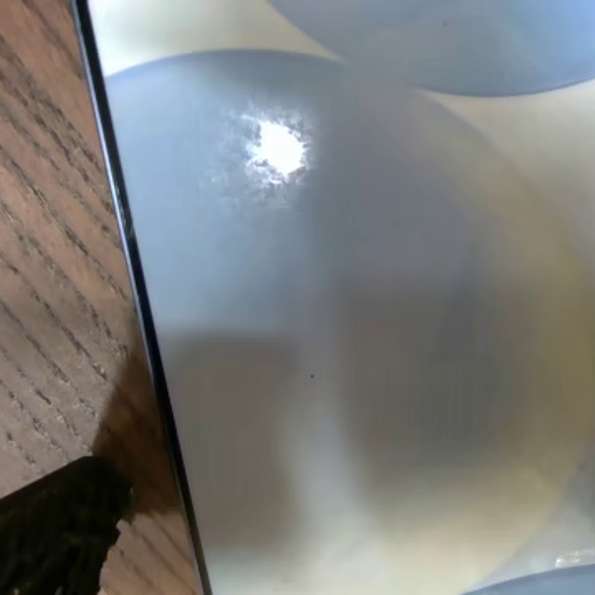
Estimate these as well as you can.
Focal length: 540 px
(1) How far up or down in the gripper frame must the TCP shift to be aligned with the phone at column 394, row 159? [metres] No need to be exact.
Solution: 0.06 up
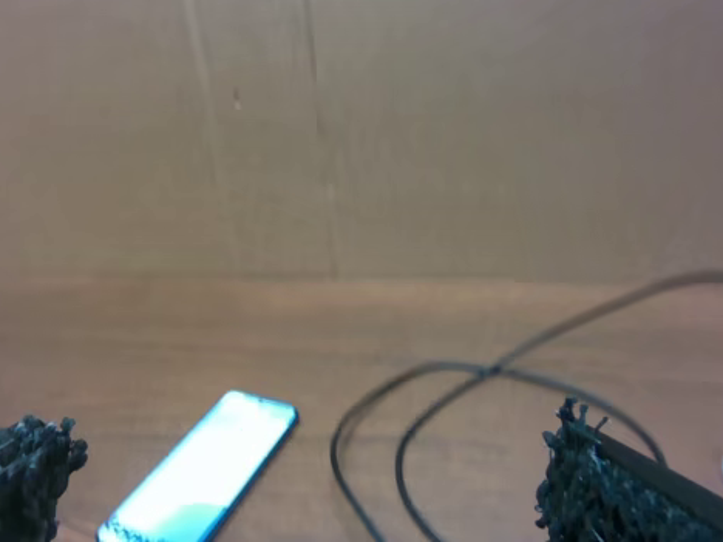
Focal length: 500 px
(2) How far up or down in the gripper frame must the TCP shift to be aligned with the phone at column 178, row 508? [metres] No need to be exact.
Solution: 0.23 down
